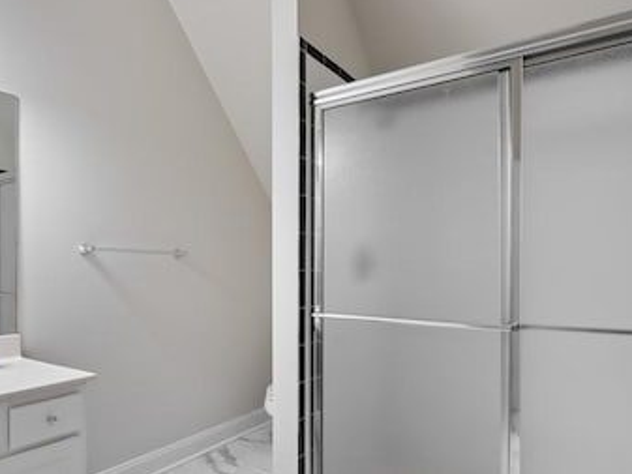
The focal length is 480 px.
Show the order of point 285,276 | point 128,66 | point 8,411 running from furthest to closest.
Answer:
point 128,66
point 285,276
point 8,411

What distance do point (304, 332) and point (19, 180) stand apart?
53.2 inches

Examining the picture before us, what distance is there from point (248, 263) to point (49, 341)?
1.49m

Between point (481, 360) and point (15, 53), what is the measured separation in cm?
214

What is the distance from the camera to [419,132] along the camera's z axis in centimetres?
178

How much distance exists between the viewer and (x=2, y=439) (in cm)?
128

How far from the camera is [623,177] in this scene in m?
1.49

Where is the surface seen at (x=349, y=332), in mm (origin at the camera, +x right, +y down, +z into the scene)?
(117, 378, 1885)

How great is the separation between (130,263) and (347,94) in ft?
4.44

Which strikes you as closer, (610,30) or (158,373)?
(610,30)

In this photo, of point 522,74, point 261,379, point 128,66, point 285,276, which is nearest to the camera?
point 522,74

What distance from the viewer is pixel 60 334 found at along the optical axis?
202 cm

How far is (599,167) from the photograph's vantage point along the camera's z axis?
151cm

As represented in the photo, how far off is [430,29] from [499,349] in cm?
160

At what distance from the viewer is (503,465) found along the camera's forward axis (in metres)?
1.56

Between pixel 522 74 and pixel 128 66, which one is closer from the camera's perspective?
pixel 522 74

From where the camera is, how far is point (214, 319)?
295 centimetres

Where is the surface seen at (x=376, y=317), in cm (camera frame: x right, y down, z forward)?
(21, 31, 183)

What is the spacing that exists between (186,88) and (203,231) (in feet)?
2.69

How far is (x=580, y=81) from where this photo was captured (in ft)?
5.12

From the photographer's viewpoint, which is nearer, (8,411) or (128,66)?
(8,411)

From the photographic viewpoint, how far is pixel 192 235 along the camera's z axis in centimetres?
277

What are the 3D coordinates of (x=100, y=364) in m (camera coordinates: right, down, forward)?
(-1.06, 0.62, 2.19)
